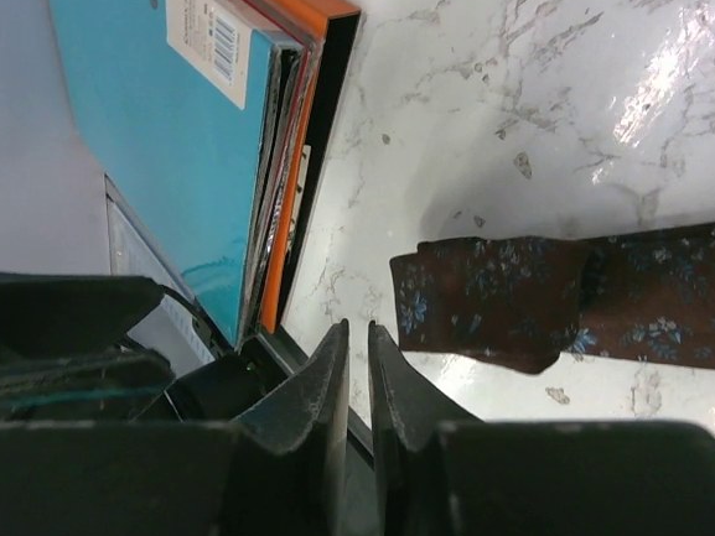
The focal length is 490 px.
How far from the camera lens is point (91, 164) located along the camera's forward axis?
54.0 centimetres

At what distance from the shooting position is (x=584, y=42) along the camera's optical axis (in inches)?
6.43

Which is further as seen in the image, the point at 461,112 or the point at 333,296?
the point at 333,296

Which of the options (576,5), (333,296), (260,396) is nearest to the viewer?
(260,396)

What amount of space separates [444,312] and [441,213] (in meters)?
0.068

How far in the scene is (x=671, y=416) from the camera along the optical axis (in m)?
0.183

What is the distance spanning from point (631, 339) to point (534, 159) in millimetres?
78

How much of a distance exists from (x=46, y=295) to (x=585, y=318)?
0.201 metres

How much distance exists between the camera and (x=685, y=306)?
15.4 cm

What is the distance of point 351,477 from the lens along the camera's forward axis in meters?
0.367

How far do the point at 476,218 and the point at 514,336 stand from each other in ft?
0.271

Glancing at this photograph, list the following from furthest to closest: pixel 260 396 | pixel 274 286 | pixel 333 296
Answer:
pixel 274 286, pixel 333 296, pixel 260 396

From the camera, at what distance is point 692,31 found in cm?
14.2

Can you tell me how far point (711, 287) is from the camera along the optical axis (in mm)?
147

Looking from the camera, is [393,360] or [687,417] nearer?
[393,360]

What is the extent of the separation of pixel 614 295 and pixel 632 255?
0.016 m

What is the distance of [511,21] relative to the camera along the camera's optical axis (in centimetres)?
17.9

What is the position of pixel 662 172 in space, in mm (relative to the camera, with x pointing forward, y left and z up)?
(159, -102, 32)

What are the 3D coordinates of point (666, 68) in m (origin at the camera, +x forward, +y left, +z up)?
(0.149, -0.097, 0.063)

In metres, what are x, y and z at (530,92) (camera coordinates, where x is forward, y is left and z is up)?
(0.182, -0.066, 0.067)

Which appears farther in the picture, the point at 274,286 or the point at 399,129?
the point at 274,286

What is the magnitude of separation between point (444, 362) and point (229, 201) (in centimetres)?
15.6

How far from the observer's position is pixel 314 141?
27.1 cm
